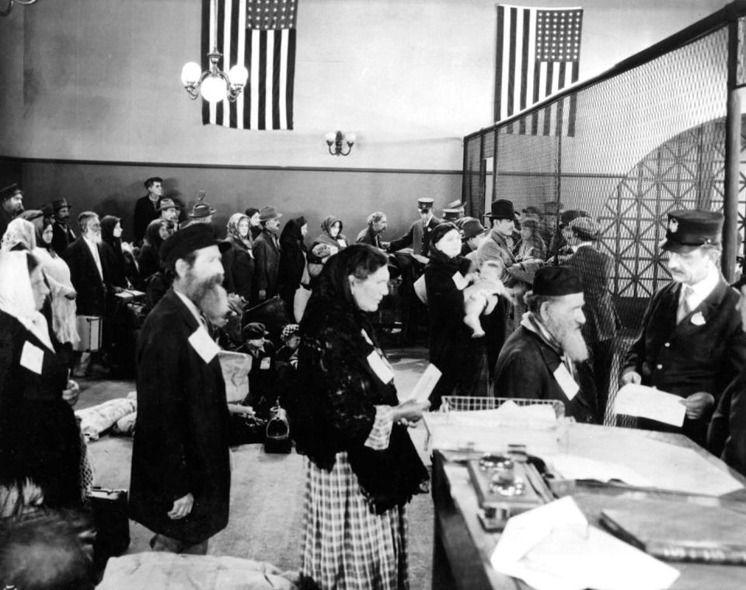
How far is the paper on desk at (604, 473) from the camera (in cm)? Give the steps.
Endpoints: (546, 464), (648, 479)
Real span ≈ 29.6 cm
Apparent span = √((648 − 546)² + (479 − 464)²) = 103 px
Focal length ≈ 740 px
Distance = focal length × real span ÷ apparent span = 740 × 29.6 ÷ 103 = 212.7 cm
